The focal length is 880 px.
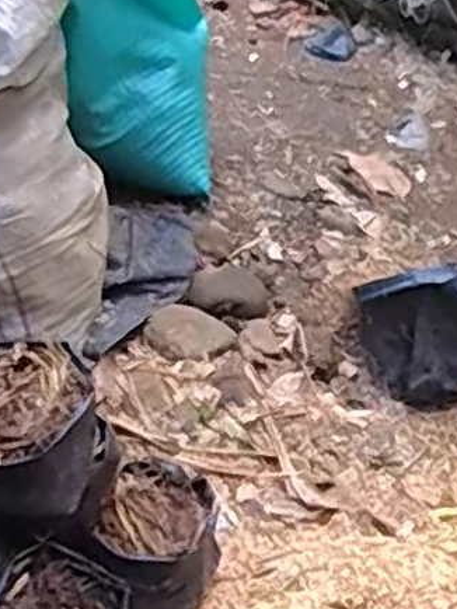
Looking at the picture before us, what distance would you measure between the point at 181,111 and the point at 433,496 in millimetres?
582

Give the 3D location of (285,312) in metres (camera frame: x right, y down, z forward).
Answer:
(0.070, 0.008, 1.103)

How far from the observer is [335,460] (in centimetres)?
92.0

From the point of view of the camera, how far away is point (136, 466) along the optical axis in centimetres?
79.8

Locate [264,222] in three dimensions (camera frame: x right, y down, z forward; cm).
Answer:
(4.9, -11.6, 122.9)

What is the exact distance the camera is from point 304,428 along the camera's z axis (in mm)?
952

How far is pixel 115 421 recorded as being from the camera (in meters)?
0.92

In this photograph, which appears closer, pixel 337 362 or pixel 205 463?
pixel 205 463

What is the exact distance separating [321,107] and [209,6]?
0.41 m

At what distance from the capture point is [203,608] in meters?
0.76

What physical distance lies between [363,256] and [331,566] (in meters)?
0.55

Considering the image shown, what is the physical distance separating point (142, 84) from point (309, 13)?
79.8cm

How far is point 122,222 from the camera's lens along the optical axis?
1.12 m

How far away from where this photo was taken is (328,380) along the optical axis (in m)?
1.02

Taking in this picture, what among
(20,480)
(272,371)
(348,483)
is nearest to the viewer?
(20,480)

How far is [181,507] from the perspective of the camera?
0.76 meters

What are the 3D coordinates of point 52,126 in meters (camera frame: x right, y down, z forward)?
(-0.191, -0.193, 0.937)

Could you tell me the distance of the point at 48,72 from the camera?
964 millimetres

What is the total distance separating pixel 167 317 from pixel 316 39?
89.1 centimetres

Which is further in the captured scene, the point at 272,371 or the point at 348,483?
the point at 272,371

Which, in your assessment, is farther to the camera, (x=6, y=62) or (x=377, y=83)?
(x=377, y=83)

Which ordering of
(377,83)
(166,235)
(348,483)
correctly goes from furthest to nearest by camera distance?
(377,83) > (166,235) > (348,483)

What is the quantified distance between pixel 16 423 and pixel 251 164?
0.76 m
